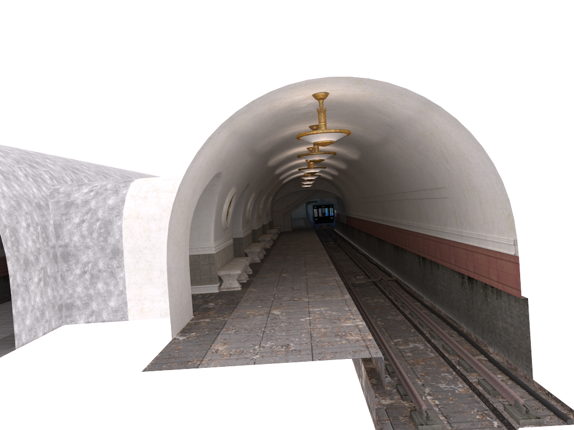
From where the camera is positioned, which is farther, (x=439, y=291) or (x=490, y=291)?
(x=439, y=291)

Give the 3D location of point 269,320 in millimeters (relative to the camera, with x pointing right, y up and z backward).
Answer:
(-305, -1886, -8875)

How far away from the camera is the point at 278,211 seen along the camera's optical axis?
126ft

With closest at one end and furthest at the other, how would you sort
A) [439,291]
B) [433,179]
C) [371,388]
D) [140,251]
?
[371,388], [140,251], [433,179], [439,291]

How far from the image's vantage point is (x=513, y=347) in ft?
28.1

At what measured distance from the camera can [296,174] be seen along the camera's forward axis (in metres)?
31.2

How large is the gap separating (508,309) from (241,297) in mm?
5585

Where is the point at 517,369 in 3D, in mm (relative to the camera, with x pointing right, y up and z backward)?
(3839, -2571, -8274)

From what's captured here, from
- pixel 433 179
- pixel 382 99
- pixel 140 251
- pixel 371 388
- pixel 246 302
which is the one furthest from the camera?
pixel 433 179

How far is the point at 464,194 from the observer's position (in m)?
9.82

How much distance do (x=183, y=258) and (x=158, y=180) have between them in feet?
7.13

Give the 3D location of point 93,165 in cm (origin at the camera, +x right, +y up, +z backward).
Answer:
(-597, 153, -1532)

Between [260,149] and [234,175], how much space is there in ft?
3.25

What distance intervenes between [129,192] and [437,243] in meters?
7.50

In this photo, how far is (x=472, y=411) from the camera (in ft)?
23.6

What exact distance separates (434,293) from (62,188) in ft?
31.7

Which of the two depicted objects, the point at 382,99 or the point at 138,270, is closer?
the point at 382,99

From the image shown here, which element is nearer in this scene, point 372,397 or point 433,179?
point 372,397

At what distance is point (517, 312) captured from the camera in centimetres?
828

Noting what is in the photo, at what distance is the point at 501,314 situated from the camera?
29.4 ft

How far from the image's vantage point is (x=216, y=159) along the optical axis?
9.64 meters

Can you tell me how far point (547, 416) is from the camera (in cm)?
661

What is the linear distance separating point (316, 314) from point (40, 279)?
5.04 m
